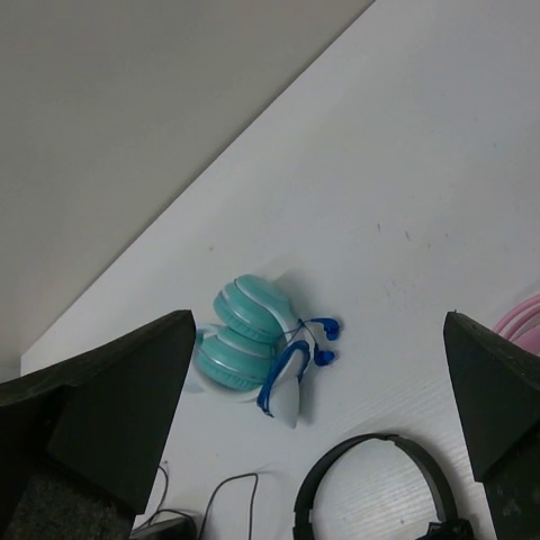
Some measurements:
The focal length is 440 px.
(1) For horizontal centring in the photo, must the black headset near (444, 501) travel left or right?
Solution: left
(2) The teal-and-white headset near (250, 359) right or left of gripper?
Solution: left
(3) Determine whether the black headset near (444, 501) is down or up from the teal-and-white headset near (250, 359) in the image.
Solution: down
